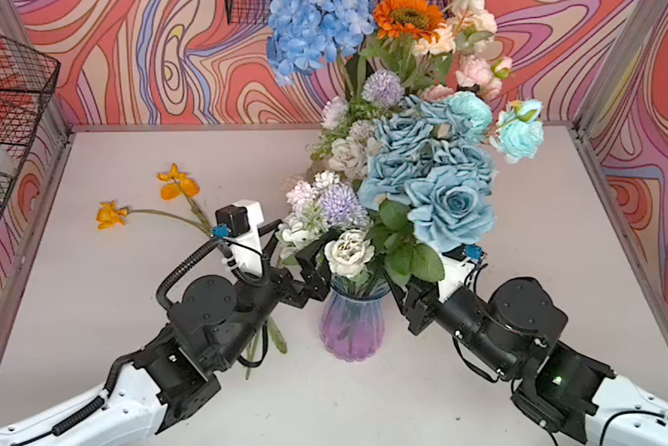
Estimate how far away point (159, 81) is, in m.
1.187
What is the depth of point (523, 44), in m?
1.141
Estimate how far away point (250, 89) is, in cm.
121.0
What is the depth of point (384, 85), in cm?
81.7
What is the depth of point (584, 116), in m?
1.257
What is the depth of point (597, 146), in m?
1.259
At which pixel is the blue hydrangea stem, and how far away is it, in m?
(307, 29), 0.726 m
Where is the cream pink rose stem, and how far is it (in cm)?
(475, 31), 85.5 cm
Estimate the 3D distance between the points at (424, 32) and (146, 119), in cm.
74.5
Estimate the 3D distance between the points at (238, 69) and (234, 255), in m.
0.619
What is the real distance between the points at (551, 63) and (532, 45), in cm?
7.2
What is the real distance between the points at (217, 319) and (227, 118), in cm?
78.0
